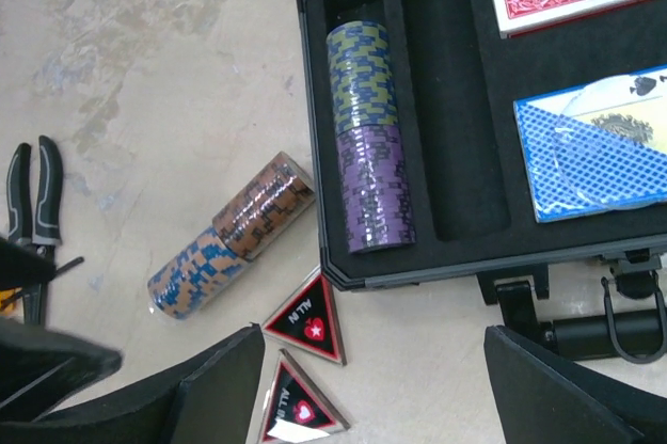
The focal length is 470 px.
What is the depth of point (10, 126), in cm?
45.0
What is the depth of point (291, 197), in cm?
30.8
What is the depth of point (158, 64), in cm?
40.4
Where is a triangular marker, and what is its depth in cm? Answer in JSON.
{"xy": [301, 416], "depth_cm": 30.9}
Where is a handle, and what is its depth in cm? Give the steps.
Position in the image: (47, 235)
Opposite edges: (46, 245), (51, 140)
Size in pixels = √((51 - 46)² + (245 - 140)²) = 105 px
Physical size ≈ 9.7 cm
Depth = focal length × physical size / size in pixels = 470 × 9.7 / 105 = 43.4 cm
